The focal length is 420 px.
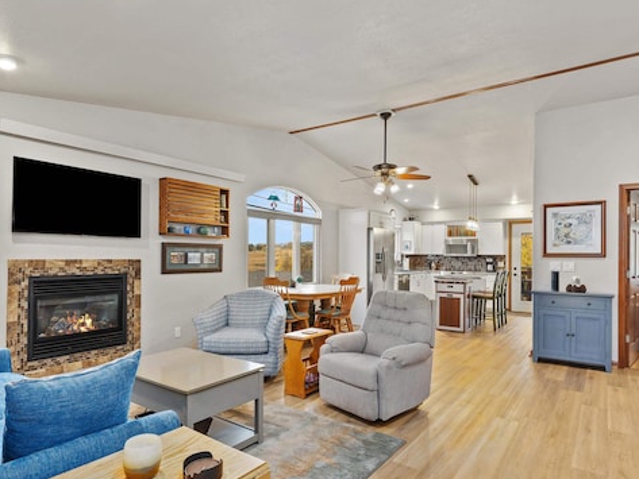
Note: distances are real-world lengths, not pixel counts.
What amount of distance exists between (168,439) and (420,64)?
11.2ft

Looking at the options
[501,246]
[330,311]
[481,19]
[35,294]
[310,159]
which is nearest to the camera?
[481,19]

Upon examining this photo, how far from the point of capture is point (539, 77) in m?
4.13

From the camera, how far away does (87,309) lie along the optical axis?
13.8 ft

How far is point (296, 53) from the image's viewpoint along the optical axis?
337 cm

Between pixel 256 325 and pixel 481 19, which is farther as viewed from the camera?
pixel 256 325

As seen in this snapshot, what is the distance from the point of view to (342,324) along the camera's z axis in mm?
6443

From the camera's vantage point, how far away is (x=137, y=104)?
4350 mm

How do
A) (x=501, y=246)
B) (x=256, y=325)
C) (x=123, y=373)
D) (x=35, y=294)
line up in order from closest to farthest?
1. (x=123, y=373)
2. (x=35, y=294)
3. (x=256, y=325)
4. (x=501, y=246)

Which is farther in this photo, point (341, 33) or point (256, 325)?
point (256, 325)

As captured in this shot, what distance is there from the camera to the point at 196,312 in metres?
5.20

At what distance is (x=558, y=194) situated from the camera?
16.7 feet

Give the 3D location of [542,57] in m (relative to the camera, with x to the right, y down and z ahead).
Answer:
(1.90, -1.55, 3.64)

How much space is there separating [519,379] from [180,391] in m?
3.45

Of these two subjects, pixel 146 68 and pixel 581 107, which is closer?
pixel 146 68

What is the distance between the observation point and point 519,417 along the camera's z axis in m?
3.31

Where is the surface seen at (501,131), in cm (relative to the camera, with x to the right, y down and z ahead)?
(243, -143, 567)

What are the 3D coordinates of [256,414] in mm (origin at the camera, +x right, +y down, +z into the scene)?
(-434, 1205, 2884)

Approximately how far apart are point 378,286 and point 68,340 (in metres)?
5.34

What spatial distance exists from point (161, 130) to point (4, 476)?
4.17m

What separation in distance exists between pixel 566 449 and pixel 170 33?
3.81 metres

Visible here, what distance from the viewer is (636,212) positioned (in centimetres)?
542

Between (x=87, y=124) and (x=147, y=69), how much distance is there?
1204 millimetres
